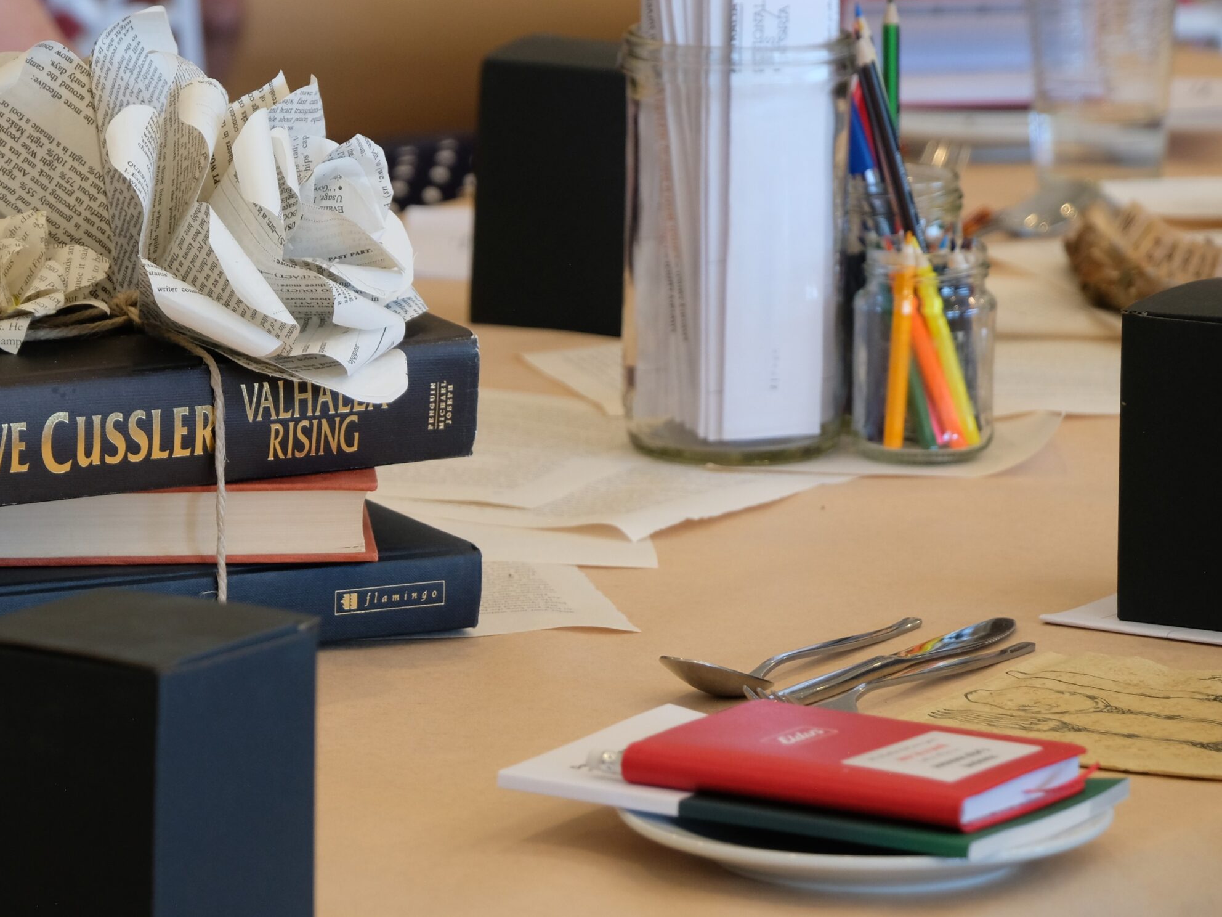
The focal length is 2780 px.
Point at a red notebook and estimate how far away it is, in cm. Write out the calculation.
Position in the image: (860, 763)
Edge pixels: (629, 747), (1084, 781)
Size in the image = sqrt((1084 - 629)**2 + (781 - 747)**2) = 456 px
True size ~ 14.9 cm
Distance from the camera = focal length * true size / size in the image = 2780 * 14.9 / 456 = 90.8 cm
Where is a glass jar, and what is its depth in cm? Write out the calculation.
Position in the image: (735, 249)
Edge pixels: (732, 461), (735, 50)
Size in the image = sqrt((735 - 732)**2 + (461 - 50)**2) = 411 px
True size ~ 20.6 cm
Distance from the camera = focal length * true size / size in the image = 2780 * 20.6 / 411 = 139.3 cm
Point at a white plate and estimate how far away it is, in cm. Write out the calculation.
Position in the image: (860, 862)
Edge pixels: (623, 819), (1105, 829)
Size in the image = sqrt((1105 - 623)**2 + (829 - 819)**2) = 482 px
True size ~ 15.6 cm
Distance from the camera = focal length * true size / size in the image = 2780 * 15.6 / 482 = 90.0 cm
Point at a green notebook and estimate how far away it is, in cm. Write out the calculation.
Position in the image: (897, 832)
Edge pixels: (683, 823), (1128, 794)
Size in the image = sqrt((1128 - 683)**2 + (823 - 794)**2) = 446 px
True size ~ 14.4 cm
Distance from the camera = focal length * true size / size in the image = 2780 * 14.4 / 446 = 89.8 cm
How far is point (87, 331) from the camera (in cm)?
113.0
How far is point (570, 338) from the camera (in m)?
1.759
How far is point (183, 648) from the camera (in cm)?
79.4
